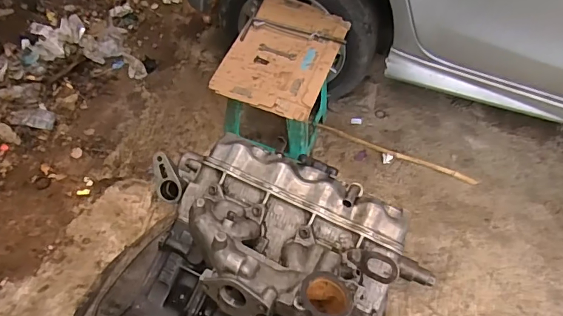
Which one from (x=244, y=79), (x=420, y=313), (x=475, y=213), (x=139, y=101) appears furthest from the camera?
(x=139, y=101)

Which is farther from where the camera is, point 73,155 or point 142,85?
point 142,85

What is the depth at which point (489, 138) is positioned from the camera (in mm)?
1669

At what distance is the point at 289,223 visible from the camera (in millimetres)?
621

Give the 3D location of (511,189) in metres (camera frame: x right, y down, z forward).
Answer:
(0.813, 0.113, 1.550)

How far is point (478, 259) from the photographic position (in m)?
1.42

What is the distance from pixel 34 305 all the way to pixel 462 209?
4.523ft

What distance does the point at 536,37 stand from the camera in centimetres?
127.0

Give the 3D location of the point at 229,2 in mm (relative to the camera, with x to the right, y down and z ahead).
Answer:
(-174, -522, 1468)

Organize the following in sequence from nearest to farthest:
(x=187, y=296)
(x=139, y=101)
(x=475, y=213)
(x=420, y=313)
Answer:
1. (x=187, y=296)
2. (x=420, y=313)
3. (x=475, y=213)
4. (x=139, y=101)

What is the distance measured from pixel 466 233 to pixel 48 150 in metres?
1.45

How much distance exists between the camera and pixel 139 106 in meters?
1.64

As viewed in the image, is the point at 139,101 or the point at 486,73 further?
the point at 139,101

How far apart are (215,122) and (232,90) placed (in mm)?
523

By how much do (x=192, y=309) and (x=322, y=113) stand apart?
1104mm

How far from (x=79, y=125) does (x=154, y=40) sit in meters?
0.47

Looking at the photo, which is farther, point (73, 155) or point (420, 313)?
point (73, 155)

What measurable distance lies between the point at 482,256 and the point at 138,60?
1.44m

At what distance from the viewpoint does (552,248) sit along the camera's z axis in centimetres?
144.4

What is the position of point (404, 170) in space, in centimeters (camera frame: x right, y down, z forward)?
(44.7, 4.5, 159.2)

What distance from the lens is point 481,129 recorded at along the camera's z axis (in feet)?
5.58

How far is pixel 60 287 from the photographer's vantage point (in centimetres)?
130.5

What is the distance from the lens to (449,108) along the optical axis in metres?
1.75
